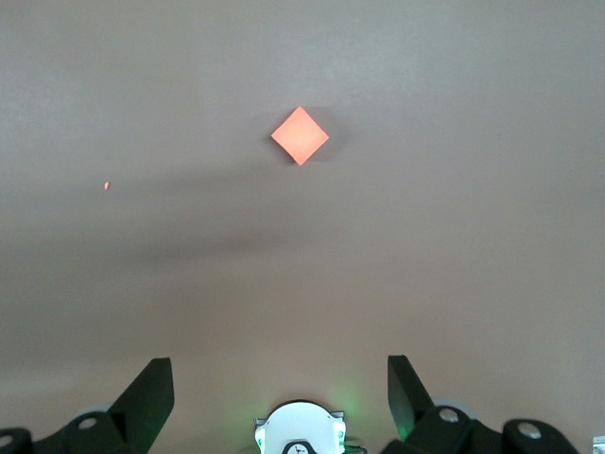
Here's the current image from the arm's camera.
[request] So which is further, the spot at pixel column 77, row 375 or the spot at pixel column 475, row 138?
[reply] The spot at pixel column 77, row 375.
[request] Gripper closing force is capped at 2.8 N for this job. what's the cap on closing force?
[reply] 2.8 N
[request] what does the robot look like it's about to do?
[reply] Probably pick up the orange block
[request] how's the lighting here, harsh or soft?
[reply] Soft and fairly dim
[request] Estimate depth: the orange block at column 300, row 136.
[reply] 53.2 cm.
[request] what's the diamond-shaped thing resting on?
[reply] It's resting on a plain grey surface.
